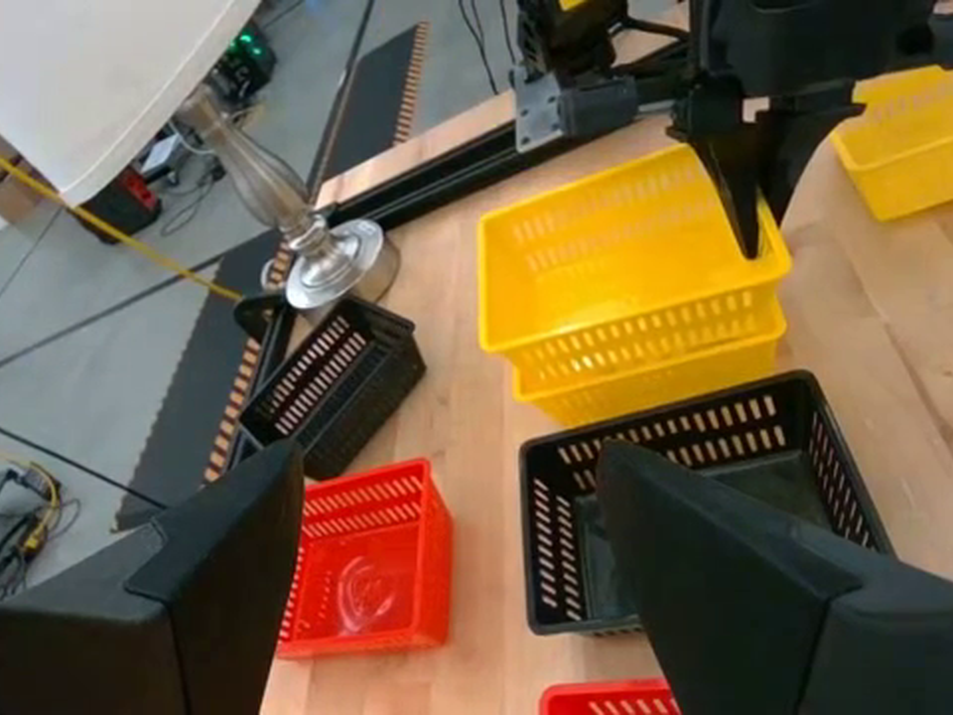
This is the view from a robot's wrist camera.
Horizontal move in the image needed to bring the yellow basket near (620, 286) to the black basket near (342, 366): left.
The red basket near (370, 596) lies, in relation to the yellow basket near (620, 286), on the left side of it in the image.
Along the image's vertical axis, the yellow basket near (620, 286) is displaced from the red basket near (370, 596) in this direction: up.
